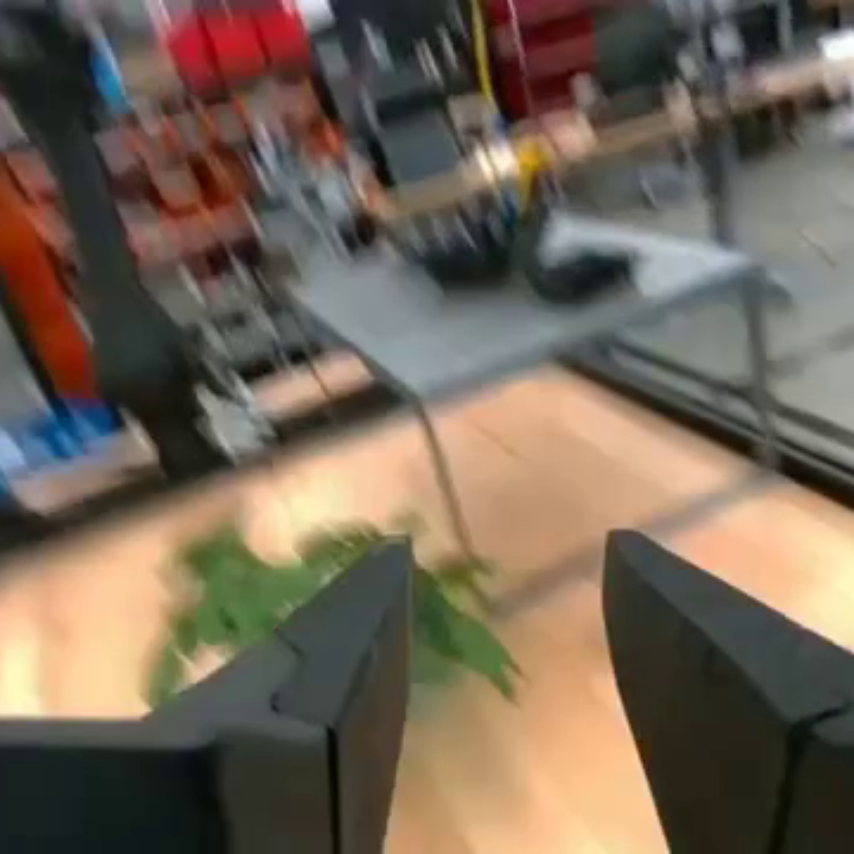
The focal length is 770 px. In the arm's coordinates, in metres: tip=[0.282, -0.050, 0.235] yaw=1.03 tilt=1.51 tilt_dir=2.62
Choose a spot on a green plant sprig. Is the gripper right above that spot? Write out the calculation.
Green plant sprig: pixel (259, 591)
Going straight down, the gripper lands: below the picture
Error right in the picture ≈ -0.112 m
Error up in the picture ≈ 0.169 m
Picture right, in the arm's axes = (cos(yaw), sin(yaw)) = (cos(1.03), sin(1.03)) = (0.515, 0.857)
Picture up, in the arm's axes = (-sin(yaw), cos(yaw)) = (-0.857, 0.515)
Move = error right × picture right + error up × picture up = -0.112 × (0.515, 0.857) + 0.169 × (-0.857, 0.515) = (-0.203, -0.009) m
Goal = tip + move = (0.282, -0.050) + (-0.203, -0.009) = (0.079, -0.059) m
Length of the move = √((-0.203)² + (-0.009)²) = 0.203 m
Lined up (within 0.02 m)? 0.203 ≥ 0.02, so no
